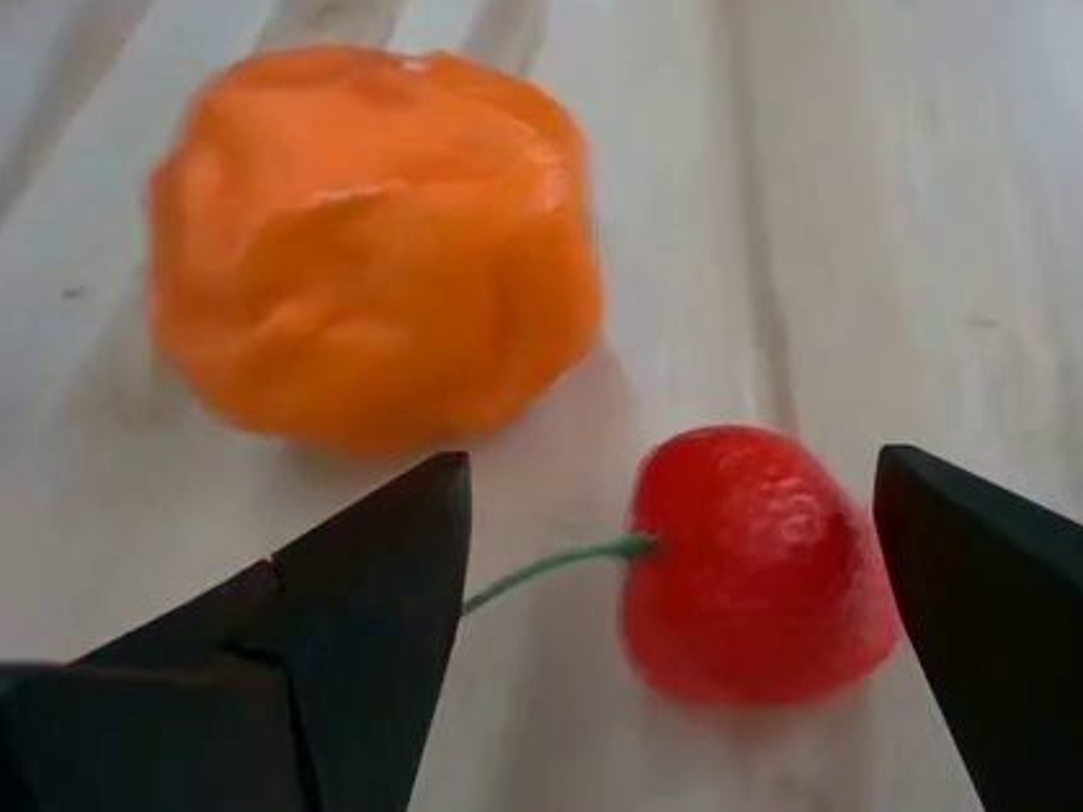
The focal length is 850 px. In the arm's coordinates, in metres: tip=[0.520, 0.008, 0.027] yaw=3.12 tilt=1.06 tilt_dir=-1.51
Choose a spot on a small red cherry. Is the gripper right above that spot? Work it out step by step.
Small red cherry: pixel (751, 570)
Going straight down, the gripper lands at: (695, 517)
Error right in the image ≈ 0.006 m
Error up in the image ≈ -0.007 m
Image right, in the arm's axes = (cos(yaw), sin(yaw)) = (cos(3.12), sin(3.12)) = (-1.000, 0.022)
Image up, in the arm's axes = (-sin(yaw), cos(yaw)) = (-0.022, -1.000)
Move = error right × image right + error up × image up = 0.006 × (-1.000, 0.022) + (-0.007) × (-0.022, -1.000) = (-0.006, 0.007) m
Target = tip + move = (0.520, 0.008) + (-0.006, 0.007) = (0.514, 0.015) m
Distance to move = √((-0.006)² + 0.007²) = 0.009 m
Lined up (within 0.02 m)? 0.009 < 0.02, so yes
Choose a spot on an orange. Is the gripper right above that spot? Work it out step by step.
Orange: pixel (372, 243)
Going straight down, the gripper lands at: (695, 517)
Error right in the image ≈ -0.041 m
Error up in the image ≈ 0.029 m
Image right, in the arm's axes = (cos(yaw), sin(yaw)) = (cos(3.12), sin(3.12)) = (-1.000, 0.022)
Image up, in the arm's axes = (-sin(yaw), cos(yaw)) = (-0.022, -1.000)
Move = error right × image right + error up × image up = -0.041 × (-1.000, 0.022) + 0.029 × (-0.022, -1.000) = (0.040, -0.030) m
Target = tip + move = (0.520, 0.008) + (0.040, -0.030) = (0.560, -0.022) m
Distance to move = √(0.040² + (-0.030)²) = 0.050 m
Lined up (within 0.02 m)? 0.050 ≥ 0.02, so no
